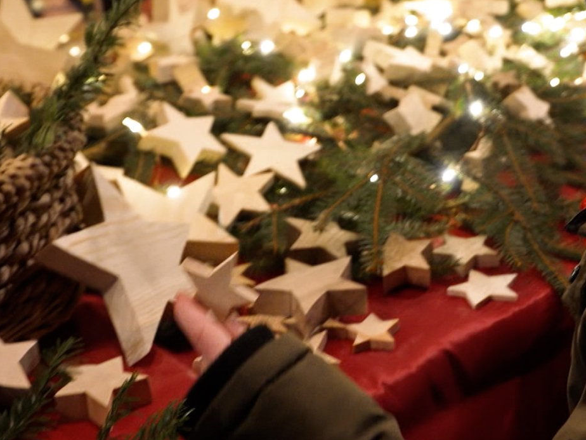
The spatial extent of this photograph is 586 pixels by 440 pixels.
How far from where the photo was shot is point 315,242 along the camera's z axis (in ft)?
3.53

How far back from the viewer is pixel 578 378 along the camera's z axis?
0.68 meters

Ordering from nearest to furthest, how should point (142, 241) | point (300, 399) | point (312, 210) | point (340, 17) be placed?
point (300, 399) < point (142, 241) < point (312, 210) < point (340, 17)

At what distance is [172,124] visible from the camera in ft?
4.24

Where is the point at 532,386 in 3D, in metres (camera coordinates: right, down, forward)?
(0.30, 0.21, 1.07)

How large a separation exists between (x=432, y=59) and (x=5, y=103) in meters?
0.78

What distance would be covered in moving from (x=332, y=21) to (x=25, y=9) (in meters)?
0.61

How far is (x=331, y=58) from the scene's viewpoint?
1.57m

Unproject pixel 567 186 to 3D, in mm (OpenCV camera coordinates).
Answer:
(400, -47, 1233)

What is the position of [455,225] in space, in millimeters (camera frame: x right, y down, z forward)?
(218, 8, 1156)

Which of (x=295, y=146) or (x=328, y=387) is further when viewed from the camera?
(x=295, y=146)

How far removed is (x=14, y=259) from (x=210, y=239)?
0.25 metres

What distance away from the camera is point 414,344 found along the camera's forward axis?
951mm

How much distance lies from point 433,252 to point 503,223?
11cm

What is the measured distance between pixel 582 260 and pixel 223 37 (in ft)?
3.85

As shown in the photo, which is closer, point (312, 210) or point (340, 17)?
point (312, 210)

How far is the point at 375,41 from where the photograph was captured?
1.61 metres

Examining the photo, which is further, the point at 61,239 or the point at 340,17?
the point at 340,17

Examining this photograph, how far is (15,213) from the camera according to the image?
32.9 inches

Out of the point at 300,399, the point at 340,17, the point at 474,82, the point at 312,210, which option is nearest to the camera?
the point at 300,399

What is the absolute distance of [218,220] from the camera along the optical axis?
1130 millimetres

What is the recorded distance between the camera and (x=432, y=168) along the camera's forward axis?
1.23m

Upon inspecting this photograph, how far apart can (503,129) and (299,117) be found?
0.32m
